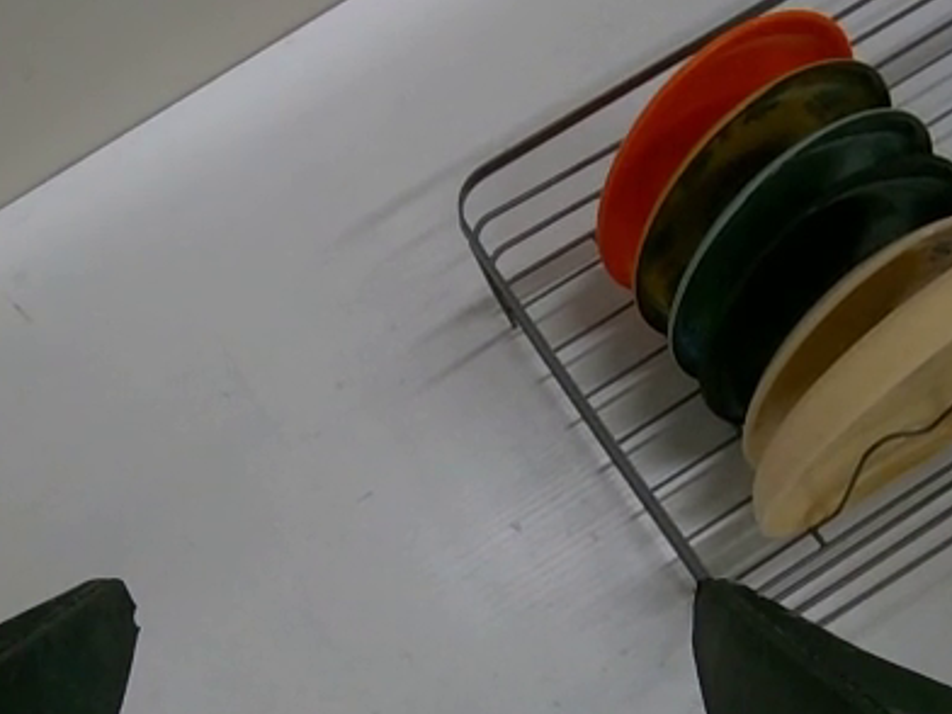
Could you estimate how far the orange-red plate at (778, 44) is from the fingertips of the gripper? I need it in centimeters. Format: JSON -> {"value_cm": 37.3}
